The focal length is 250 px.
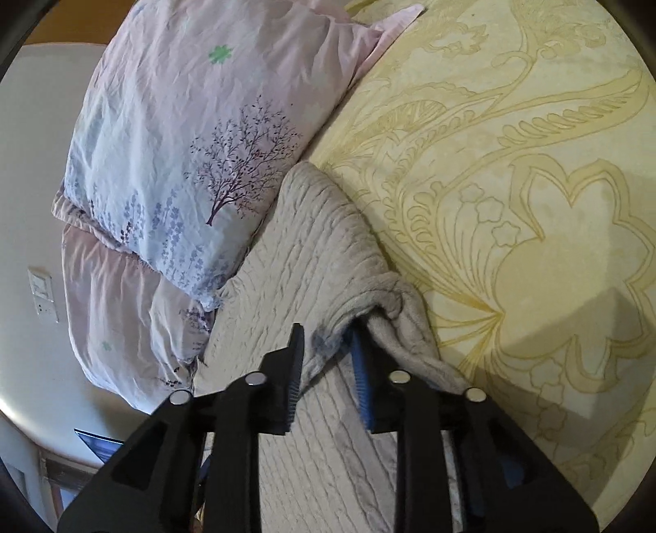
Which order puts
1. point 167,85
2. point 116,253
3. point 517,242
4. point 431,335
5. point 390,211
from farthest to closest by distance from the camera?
point 116,253, point 167,85, point 390,211, point 431,335, point 517,242

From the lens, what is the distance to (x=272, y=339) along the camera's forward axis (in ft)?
0.63

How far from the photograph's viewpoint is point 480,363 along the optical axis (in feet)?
0.26

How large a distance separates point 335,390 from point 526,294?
108 millimetres

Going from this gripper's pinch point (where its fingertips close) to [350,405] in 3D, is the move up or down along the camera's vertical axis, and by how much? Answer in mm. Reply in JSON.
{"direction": "down", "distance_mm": 36}

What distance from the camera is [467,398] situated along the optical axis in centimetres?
6.2

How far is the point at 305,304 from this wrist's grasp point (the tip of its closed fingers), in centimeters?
3.7

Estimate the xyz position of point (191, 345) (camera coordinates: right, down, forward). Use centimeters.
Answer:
(-23.4, 13.6, 37.4)

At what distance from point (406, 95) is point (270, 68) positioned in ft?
0.40

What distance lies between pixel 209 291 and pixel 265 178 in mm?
169

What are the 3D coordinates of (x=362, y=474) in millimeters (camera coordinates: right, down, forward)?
(18, 107, 96)

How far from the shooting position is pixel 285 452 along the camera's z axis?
150 millimetres

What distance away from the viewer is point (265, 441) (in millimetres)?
176

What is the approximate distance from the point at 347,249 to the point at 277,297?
88mm

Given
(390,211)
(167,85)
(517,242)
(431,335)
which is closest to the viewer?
(517,242)

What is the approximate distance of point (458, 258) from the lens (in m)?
0.10

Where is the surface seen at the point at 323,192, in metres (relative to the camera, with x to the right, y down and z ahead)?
(-0.003, -0.052, 0.172)

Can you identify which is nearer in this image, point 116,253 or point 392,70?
point 392,70

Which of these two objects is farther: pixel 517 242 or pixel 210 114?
pixel 210 114

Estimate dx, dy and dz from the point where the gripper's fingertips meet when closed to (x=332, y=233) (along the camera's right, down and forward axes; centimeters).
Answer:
(0.2, -5.7, 2.3)

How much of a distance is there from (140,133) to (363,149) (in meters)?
0.23

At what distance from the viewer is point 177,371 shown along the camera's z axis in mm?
400

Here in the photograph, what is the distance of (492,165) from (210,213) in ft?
0.82

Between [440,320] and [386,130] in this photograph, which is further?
[386,130]

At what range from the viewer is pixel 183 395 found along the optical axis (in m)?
0.06

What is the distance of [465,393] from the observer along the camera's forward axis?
0.212ft

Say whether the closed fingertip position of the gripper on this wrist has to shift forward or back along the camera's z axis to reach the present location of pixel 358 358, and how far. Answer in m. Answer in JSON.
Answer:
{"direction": "back", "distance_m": 0.040}
